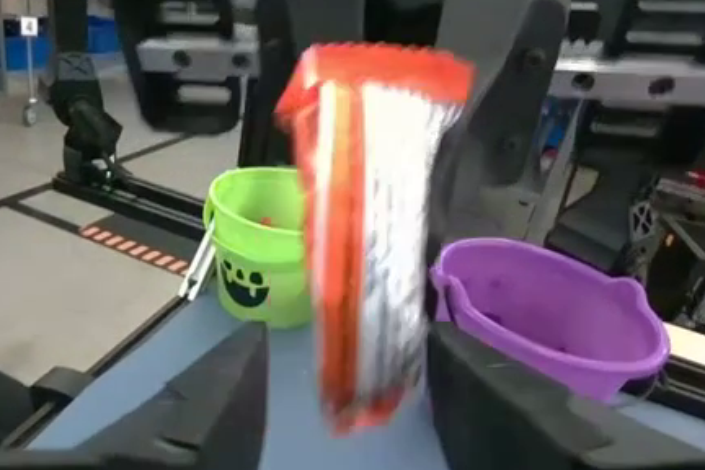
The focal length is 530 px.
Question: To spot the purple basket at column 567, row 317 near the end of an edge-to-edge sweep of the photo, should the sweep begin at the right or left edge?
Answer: left

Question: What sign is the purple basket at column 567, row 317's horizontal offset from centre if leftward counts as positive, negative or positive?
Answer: negative

